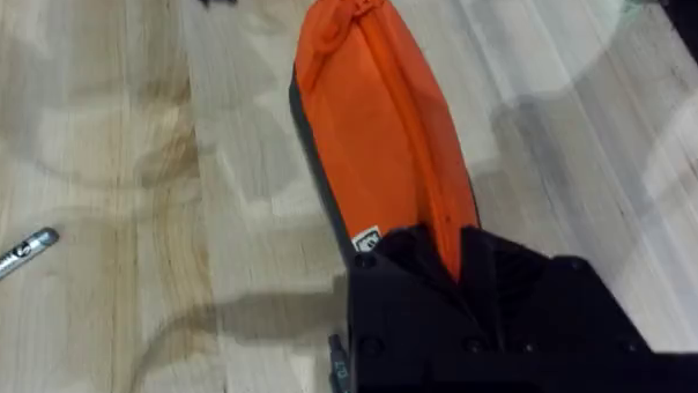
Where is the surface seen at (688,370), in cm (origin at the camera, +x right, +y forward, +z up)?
(7.3, 9.1, -3.7)

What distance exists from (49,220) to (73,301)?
0.201ft

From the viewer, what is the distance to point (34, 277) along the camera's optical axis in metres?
0.27

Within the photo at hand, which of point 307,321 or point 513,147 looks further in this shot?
point 513,147

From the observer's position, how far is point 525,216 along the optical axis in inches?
11.12

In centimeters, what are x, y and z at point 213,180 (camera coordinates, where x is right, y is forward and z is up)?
(-9.5, 29.2, 1.1)

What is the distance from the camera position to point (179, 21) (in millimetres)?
343

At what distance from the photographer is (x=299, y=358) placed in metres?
0.25

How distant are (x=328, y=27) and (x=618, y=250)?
22.9 centimetres

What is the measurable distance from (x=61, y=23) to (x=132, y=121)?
0.391 feet

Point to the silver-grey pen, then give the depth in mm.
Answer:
(17, 258), 266 mm

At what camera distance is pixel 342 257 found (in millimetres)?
272

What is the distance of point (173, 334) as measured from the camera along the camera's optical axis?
0.26 metres

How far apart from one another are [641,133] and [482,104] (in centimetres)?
11.4

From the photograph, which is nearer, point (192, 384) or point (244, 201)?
point (192, 384)

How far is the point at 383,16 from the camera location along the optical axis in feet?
0.74

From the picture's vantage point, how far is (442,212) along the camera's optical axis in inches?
7.71
